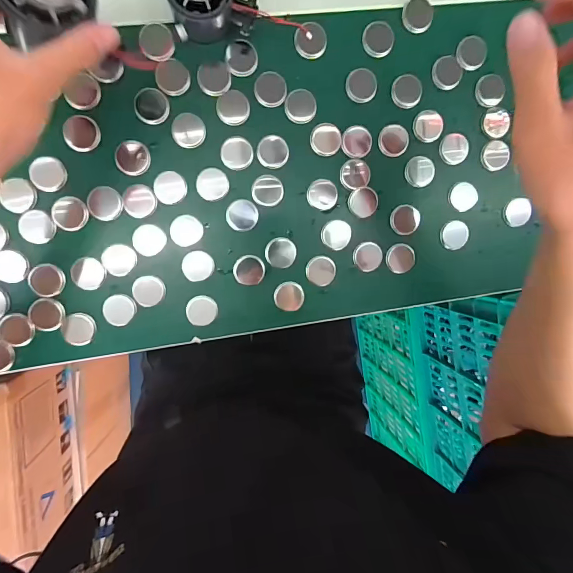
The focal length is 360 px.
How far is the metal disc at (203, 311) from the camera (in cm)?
36.4
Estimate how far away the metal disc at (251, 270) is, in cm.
36.6
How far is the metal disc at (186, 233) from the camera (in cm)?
35.2
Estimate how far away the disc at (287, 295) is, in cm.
37.5
